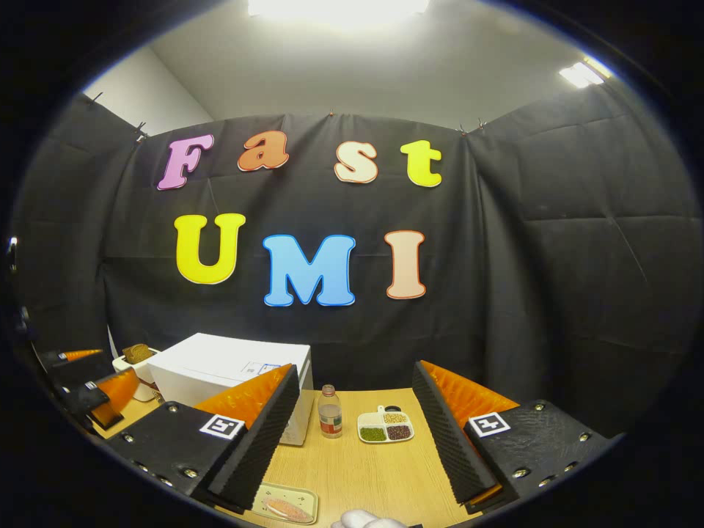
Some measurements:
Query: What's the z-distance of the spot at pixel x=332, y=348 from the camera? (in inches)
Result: Its depth is about 33.9 in.
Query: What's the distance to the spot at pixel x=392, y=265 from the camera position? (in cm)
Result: Approximately 90.1 cm.
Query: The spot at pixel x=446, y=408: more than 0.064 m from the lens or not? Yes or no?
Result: Yes.
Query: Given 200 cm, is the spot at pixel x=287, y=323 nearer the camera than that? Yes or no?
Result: Yes.
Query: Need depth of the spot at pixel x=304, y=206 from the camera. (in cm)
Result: Close to 87.3 cm.
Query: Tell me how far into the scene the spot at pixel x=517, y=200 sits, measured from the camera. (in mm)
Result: 674 mm.
